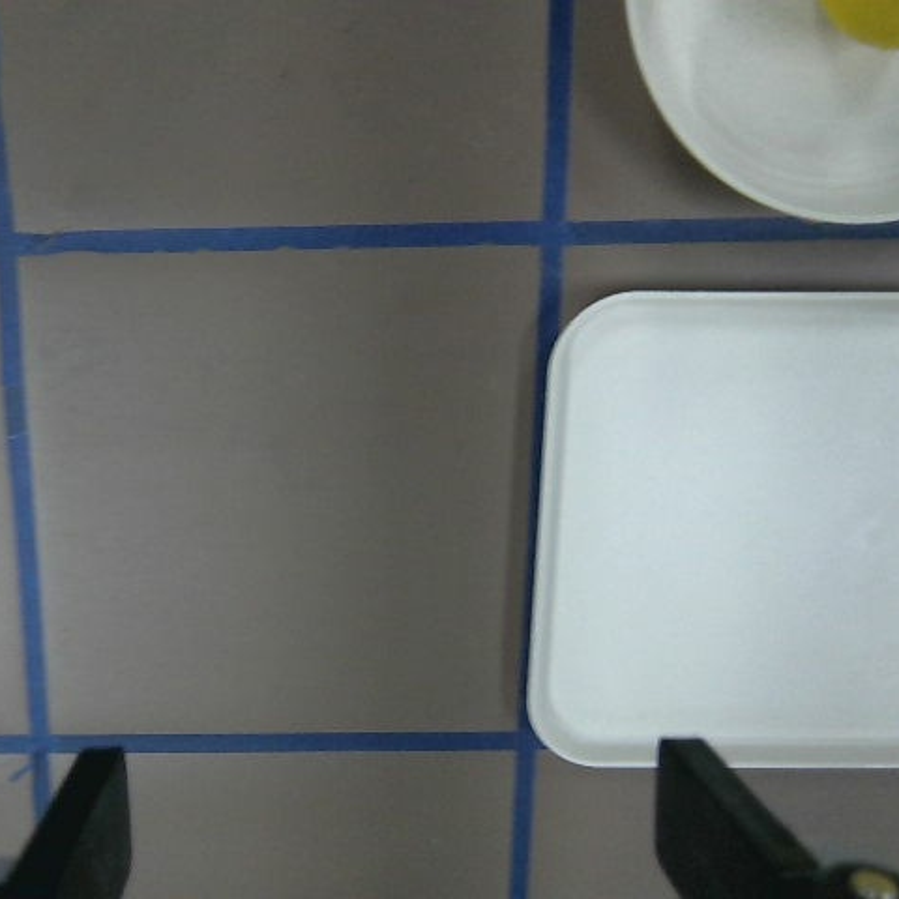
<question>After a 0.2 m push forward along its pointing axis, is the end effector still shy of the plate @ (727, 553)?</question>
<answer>yes</answer>
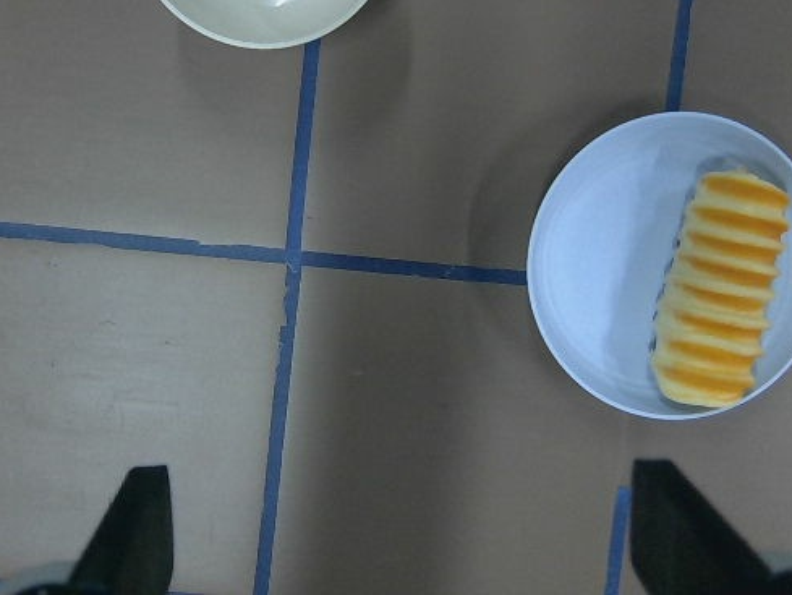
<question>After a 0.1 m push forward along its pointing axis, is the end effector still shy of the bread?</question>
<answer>yes</answer>
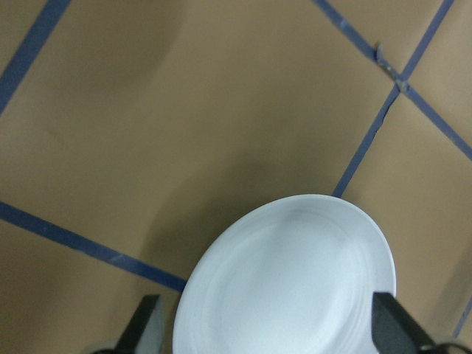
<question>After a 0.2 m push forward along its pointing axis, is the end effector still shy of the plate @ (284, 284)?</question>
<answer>no</answer>
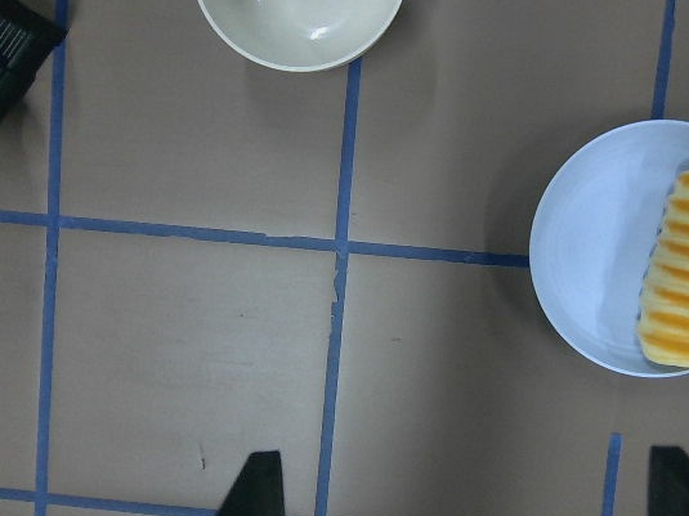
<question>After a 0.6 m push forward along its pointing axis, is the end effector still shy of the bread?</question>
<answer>no</answer>
